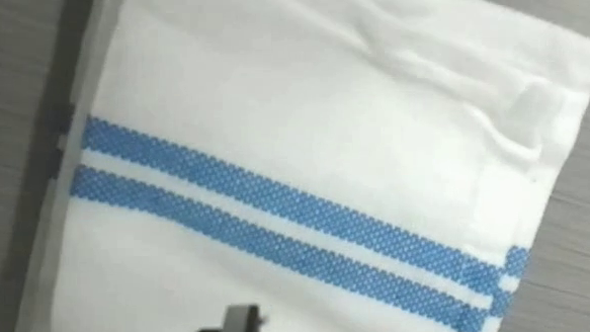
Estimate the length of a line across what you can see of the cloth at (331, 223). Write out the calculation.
True size ≈ 15.3 cm
Opposite edges: (66, 149), (521, 276)
Size in pixels = √((521 − 66)² + (276 − 149)²) = 472 px
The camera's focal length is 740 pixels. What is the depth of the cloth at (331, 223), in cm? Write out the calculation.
Depth = focal length × true size ÷ size in pixels = 740 × 15.3 ÷ 472 = 24.0 cm
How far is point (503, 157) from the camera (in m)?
0.244
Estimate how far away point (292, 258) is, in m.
0.239
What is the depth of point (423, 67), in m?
0.234
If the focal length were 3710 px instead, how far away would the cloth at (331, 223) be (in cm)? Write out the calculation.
Depth = focal length × true size ÷ size in pixels = 3710 × 15.3 ÷ 472 = 120.3 cm
